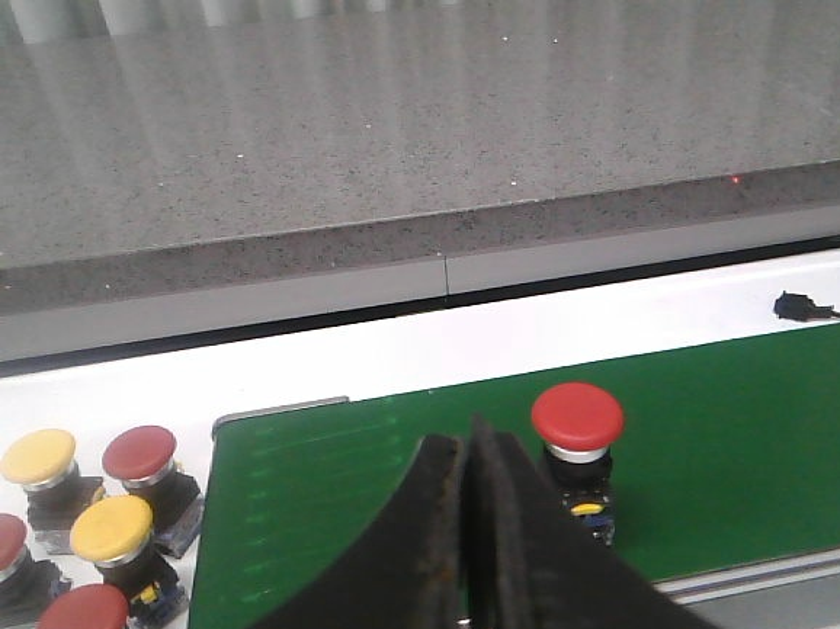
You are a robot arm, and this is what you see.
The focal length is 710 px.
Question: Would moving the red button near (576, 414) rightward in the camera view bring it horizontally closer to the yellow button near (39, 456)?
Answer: no

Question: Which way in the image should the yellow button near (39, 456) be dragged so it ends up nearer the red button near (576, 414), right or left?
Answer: right

